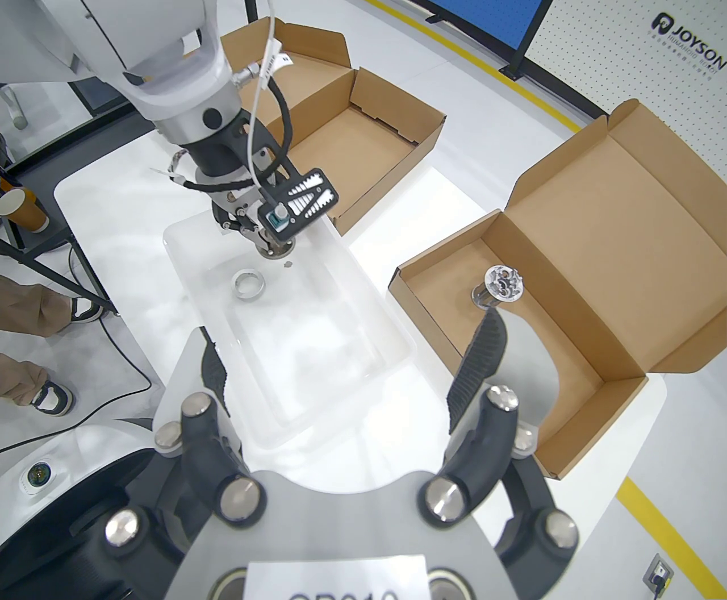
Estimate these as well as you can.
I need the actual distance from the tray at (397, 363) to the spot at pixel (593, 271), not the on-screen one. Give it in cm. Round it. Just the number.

32

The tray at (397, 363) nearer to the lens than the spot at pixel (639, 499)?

Yes

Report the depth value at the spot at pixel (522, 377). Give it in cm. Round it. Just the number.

8

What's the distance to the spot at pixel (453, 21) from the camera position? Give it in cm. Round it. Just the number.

147

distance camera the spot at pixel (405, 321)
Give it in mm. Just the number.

419

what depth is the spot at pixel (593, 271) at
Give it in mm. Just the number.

383

